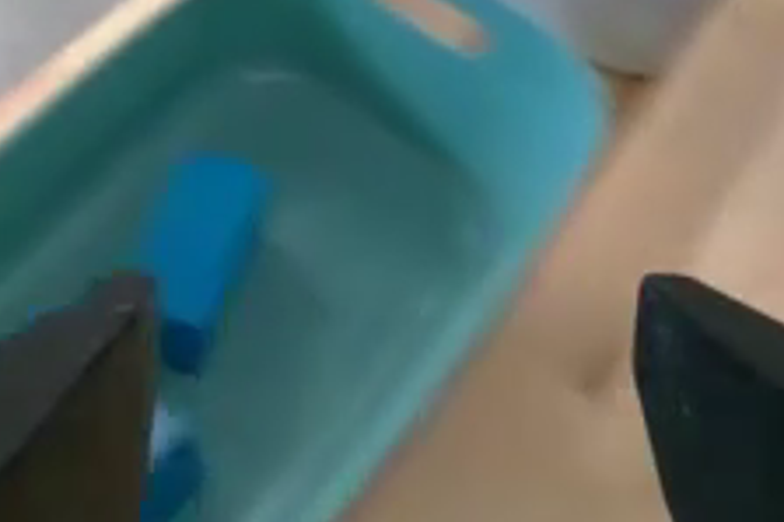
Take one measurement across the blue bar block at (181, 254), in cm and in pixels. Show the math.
Physical size ≈ 3.0 cm
Endpoints: (144, 238), (236, 279)
Apparent size = √((236 − 144)² + (279 − 238)²) = 101 px
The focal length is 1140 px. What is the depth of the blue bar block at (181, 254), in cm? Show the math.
Depth = focal length × physical size ÷ apparent size = 1140 × 3.0 ÷ 101 = 33.9 cm
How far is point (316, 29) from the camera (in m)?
0.403
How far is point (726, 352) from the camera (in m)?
0.089
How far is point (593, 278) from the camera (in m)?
0.396
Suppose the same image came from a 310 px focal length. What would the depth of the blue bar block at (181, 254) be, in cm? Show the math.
Depth = focal length × physical size ÷ apparent size = 310 × 3.0 ÷ 101 = 9.2 cm
